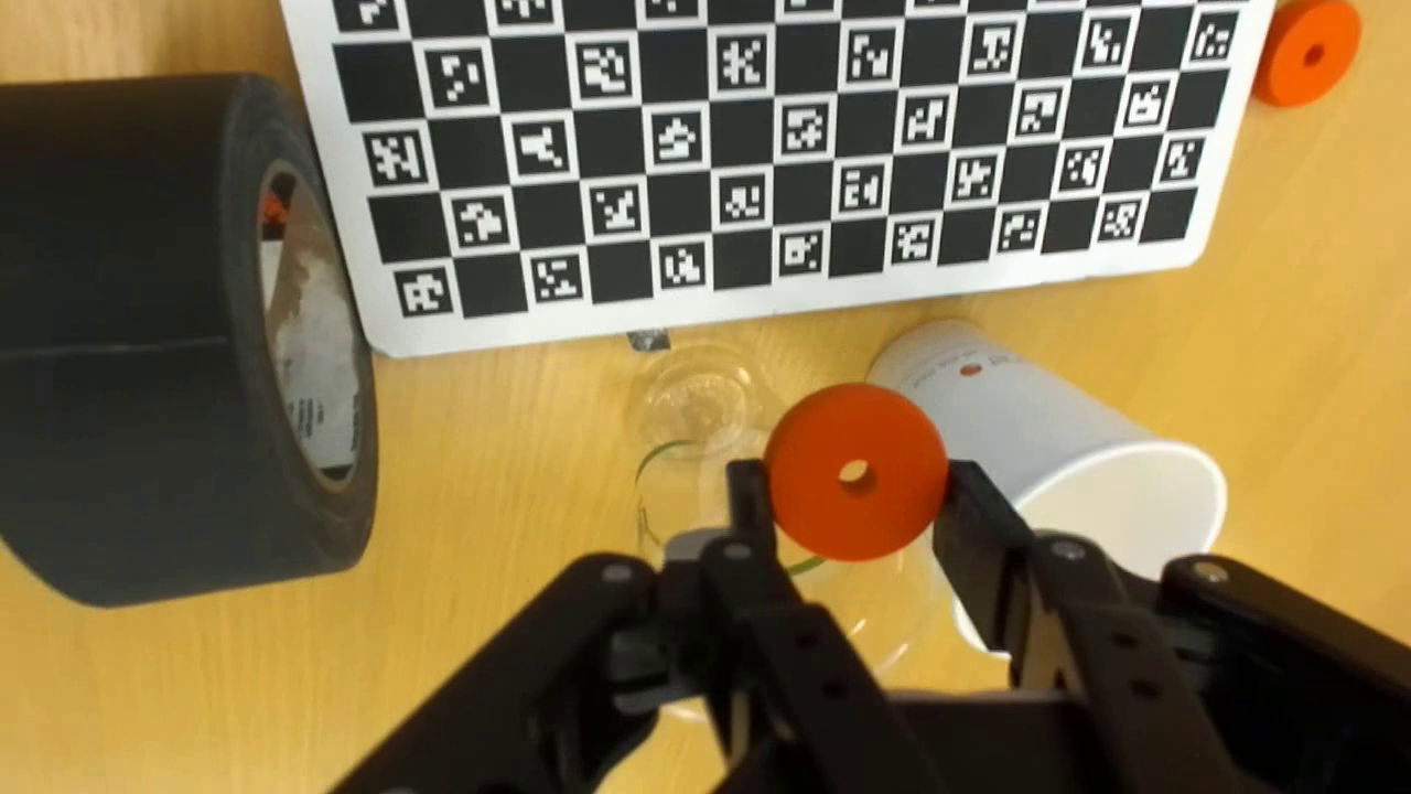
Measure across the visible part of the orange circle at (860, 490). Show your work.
True size: about 3.6 cm
Edges: (843, 384), (872, 558)
Apparent size = sqrt((872 - 843)^2 + (558 - 384)^2) = 176 px
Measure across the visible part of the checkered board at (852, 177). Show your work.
True size: about 29.5 cm
Edges: (326, 177), (1224, 177)
Apparent size = 1224 - 326 = 898 px
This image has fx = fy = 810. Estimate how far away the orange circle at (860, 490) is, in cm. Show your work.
Distance = focal length * true size / apparent size = 810 * 3.6 / 176 = 16.6 cm
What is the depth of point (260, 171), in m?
0.17
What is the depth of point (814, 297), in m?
0.27
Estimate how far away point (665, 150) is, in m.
0.24
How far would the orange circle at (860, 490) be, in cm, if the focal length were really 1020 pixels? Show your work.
Distance = focal length * true size / apparent size = 1020 * 3.6 / 176 = 20.9 cm
